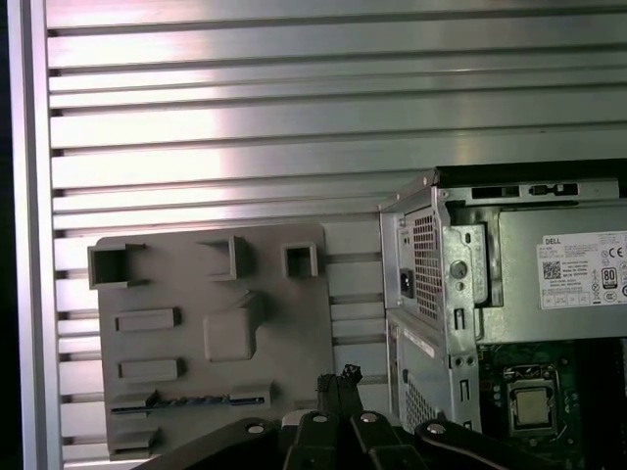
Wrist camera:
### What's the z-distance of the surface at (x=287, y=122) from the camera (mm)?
About 379 mm

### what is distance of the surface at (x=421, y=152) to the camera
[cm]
About 38.2 cm

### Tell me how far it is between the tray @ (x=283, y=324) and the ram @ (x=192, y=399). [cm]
About 10.8 cm

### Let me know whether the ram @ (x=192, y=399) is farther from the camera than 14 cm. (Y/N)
Y

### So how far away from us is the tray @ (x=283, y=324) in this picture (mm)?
About 369 mm

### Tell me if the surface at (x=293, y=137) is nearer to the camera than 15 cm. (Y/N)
N

